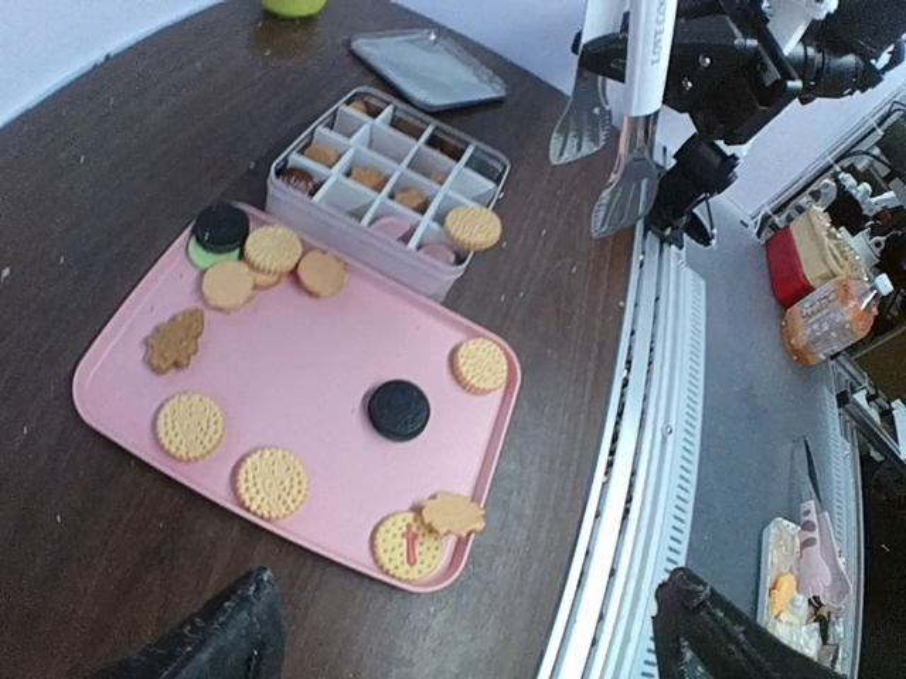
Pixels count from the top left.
the round golden cookie at (x=190, y=427) side relative to gripper (left/right) = left
TCP approach distance the pink tray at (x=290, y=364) (centimetres) = 24
the pink tray side relative to gripper (left/right) = left
